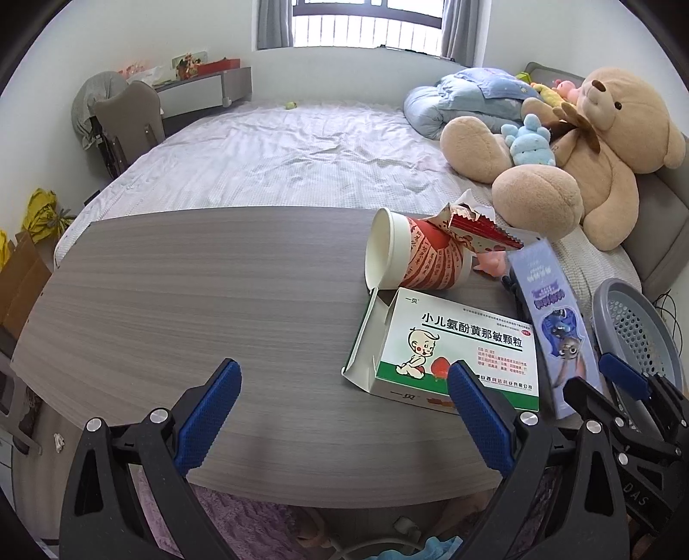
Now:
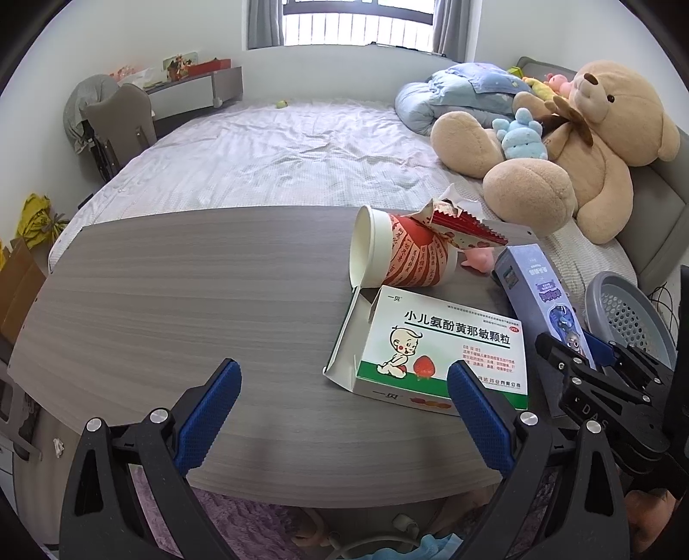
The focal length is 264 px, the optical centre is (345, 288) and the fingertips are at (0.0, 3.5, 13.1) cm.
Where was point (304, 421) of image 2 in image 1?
[319, 421]
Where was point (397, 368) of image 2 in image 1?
[415, 369]
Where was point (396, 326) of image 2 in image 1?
[414, 327]
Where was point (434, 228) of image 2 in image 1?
[452, 232]
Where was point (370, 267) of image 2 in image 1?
[389, 269]
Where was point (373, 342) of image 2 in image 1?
[391, 343]
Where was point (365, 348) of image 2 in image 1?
[383, 349]
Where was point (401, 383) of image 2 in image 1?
[419, 384]
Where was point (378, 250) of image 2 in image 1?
[397, 253]
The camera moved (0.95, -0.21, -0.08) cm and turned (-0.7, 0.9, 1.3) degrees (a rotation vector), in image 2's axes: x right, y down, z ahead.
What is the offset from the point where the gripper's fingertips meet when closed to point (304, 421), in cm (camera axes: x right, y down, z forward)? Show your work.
Same point in image 1: (319, 421)
Lens distortion: too large to triangulate
Estimated depth ≈ 15.9 cm
Right of the camera ≈ -2.7 cm
Down from the camera ≈ 8.8 cm
Offset = (right, down, depth) - fingertips = (-2.7, 8.8, 15.9) - (0.0, 3.5, 13.1) = (-2.7, 5.3, 2.8) cm
Between the fingers? no
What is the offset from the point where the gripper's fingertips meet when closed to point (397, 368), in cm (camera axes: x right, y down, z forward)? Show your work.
Same point in image 1: (415, 369)
Lens distortion: too large to triangulate
Estimated depth ≈ 15.6 cm
Right of the camera ≈ 3.3 cm
Down from the camera ≈ 5.0 cm
Offset = (right, down, depth) - fingertips = (3.3, 5.0, 15.6) - (0.0, 3.5, 13.1) = (3.3, 1.5, 2.5) cm
Between the fingers? no
